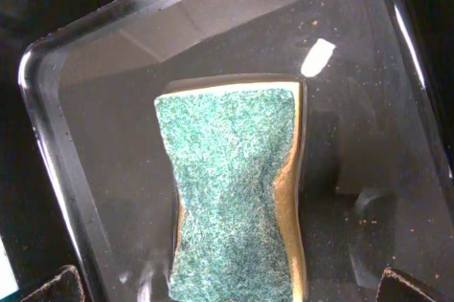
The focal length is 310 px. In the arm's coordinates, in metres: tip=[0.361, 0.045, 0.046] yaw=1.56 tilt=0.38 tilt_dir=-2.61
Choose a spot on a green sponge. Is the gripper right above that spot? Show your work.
Green sponge: pixel (236, 195)
Spot straight below the gripper: (242, 252)
Error right in the image ~ -0.003 m
Error up in the image ~ 0.022 m
Image right, in the arm's axes = (cos(yaw), sin(yaw)) = (cos(1.56), sin(1.56)) = (0.011, 1.000)
Image up, in the arm's axes = (-sin(yaw), cos(yaw)) = (-1.000, 0.011)
Move = error right * image right + error up * image up = -0.003 * (0.011, 1.000) + 0.022 * (-1.000, 0.011) = (-0.022, -0.003) m
New position = tip + move = (0.361, 0.045) + (-0.022, -0.003) = (0.339, 0.042) m
Distance to move = sqrt((-0.022)**2 + (-0.003)**2) = 0.022 m
Lined up (within 0.02 m)? 0.022 >= 0.02, so no
